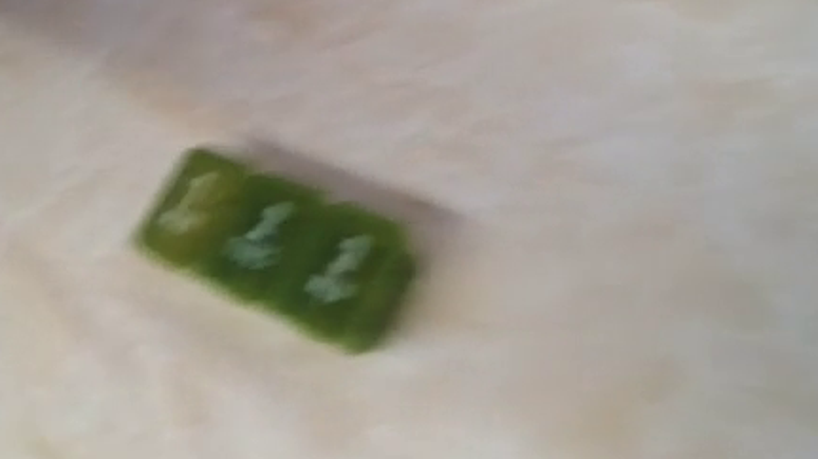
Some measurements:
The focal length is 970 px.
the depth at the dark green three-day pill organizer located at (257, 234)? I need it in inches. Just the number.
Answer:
11.6
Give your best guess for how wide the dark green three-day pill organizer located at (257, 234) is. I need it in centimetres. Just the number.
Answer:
3.9
